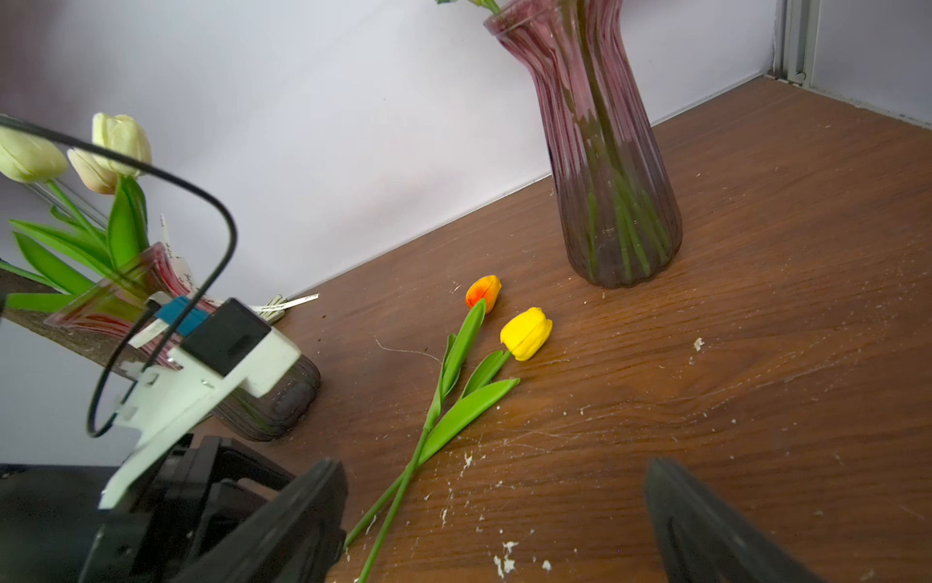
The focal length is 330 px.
Compute the displacement from the fingertips to the cream tulip located at (x=118, y=134) in the end-effector frame. Give it in mm. Roughly is fine. Use signs: + is left and down and forward.
Answer: (+303, -76, +231)
From the tips of the fingers, how far forward along the approach axis is the yellow tulip located at (x=525, y=333)? Give it in mm. Roughly is fine.
Answer: 174
The yellow tulip located at (x=525, y=333), left of the hand or right of it?
Answer: right
